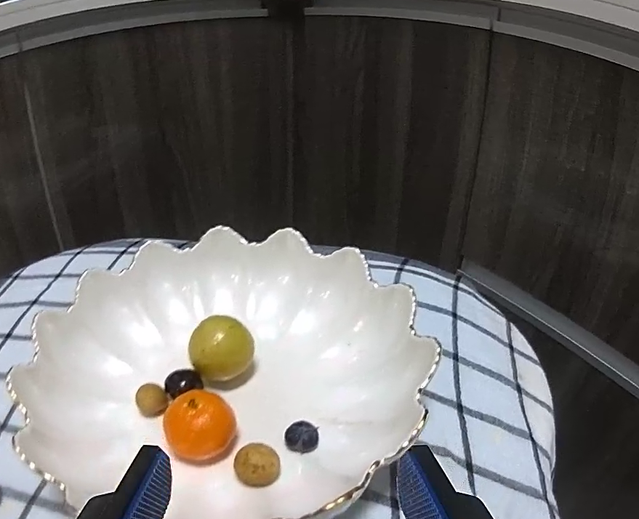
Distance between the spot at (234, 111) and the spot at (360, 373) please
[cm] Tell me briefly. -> The distance from the spot at (234, 111) to the spot at (360, 373) is 54.5 cm.
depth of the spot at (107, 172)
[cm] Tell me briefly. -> Along the camera's viewing axis, the spot at (107, 172) is 61.2 cm out.
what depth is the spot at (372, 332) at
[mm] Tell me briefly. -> The spot at (372, 332) appears at a camera distance of 329 mm.
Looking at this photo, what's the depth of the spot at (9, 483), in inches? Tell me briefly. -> Seen from the camera, the spot at (9, 483) lies at a depth of 8.9 in.
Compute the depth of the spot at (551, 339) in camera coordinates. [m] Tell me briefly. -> The z-distance from the camera to the spot at (551, 339) is 0.507 m.
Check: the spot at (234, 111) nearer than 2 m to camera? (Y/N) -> Y
